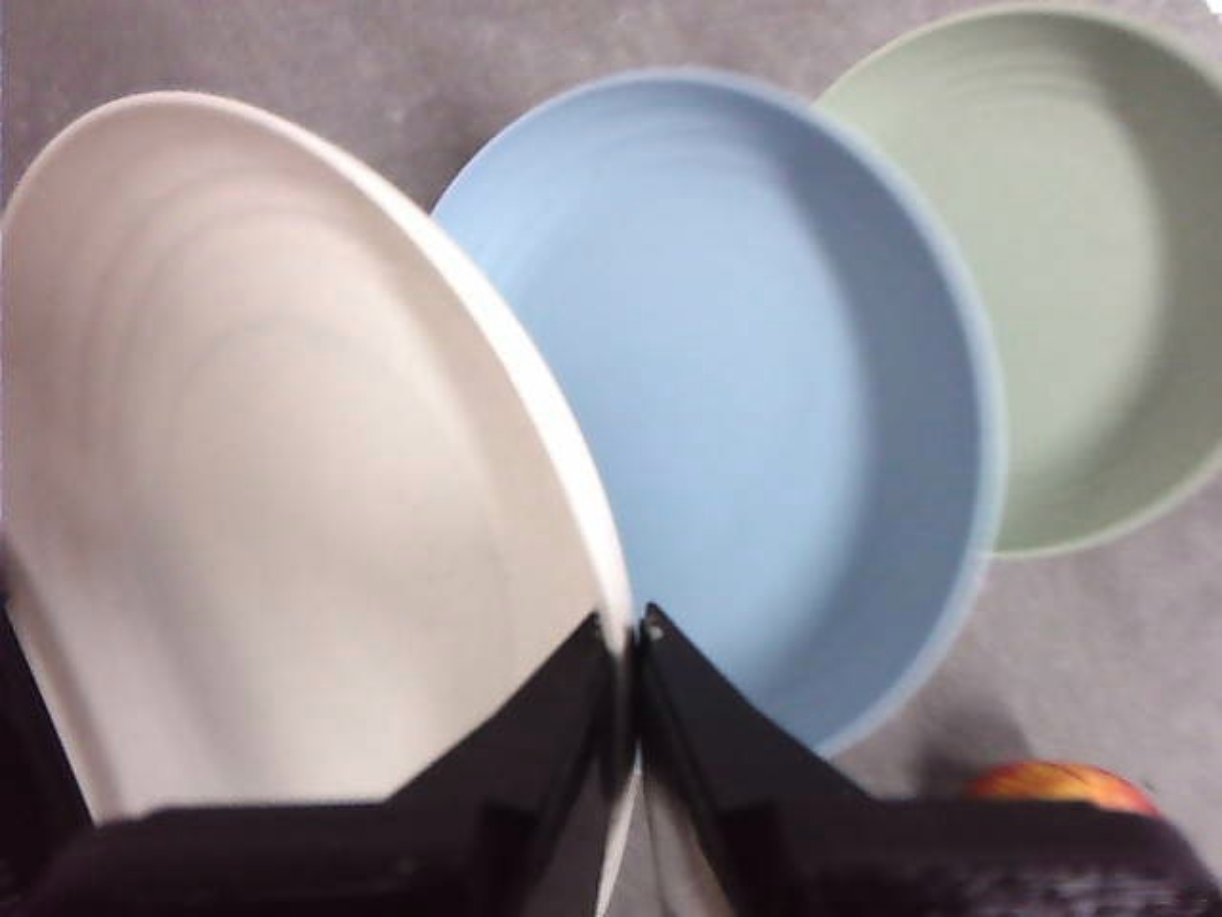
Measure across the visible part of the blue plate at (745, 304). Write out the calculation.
Actual span ≈ 17.5 cm
Edge pixels: (614, 79), (924, 674)
Span in the image = √((924 − 614)² + (674 − 79)²) = 671 px
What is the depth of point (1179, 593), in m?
0.455
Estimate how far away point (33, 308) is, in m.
0.186
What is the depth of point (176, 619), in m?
0.206
